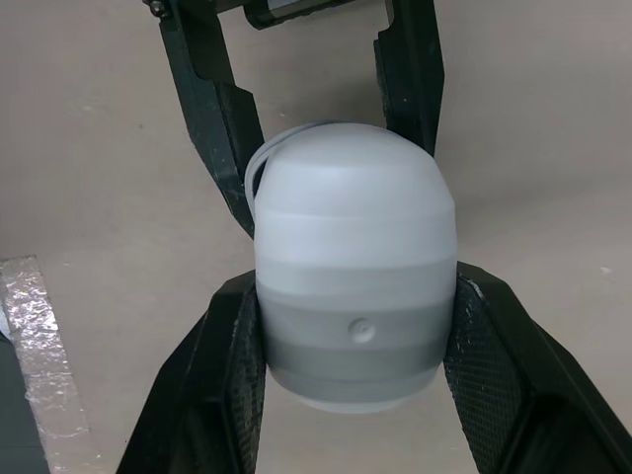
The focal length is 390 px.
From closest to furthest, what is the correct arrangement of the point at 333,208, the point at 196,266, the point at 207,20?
the point at 333,208, the point at 207,20, the point at 196,266

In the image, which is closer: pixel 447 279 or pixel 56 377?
pixel 447 279

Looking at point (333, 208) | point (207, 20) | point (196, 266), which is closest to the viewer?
point (333, 208)

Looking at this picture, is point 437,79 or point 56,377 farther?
point 56,377

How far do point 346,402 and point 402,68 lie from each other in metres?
0.079

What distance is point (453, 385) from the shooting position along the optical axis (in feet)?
0.277

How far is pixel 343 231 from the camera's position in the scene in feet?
0.237

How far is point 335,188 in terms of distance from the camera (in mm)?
73

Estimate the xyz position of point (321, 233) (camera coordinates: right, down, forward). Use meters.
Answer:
(0.000, -0.001, 0.073)

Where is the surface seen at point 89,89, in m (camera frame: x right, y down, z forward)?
(-0.101, -0.065, 0.169)

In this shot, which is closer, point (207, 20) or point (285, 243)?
point (285, 243)

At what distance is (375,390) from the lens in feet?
0.254

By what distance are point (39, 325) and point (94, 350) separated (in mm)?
28

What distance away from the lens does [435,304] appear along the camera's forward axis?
7.8 centimetres

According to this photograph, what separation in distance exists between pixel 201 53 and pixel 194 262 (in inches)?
4.04

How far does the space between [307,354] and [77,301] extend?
6.39 inches

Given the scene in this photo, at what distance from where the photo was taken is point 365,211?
73 mm

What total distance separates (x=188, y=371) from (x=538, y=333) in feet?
0.195

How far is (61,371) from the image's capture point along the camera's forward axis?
0.637 ft

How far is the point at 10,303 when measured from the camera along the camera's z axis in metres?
0.187

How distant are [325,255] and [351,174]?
16 millimetres

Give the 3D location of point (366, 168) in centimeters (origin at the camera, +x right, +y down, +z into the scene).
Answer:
(0.9, -1.3, 7.5)

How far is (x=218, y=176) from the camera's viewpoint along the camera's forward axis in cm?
9.8
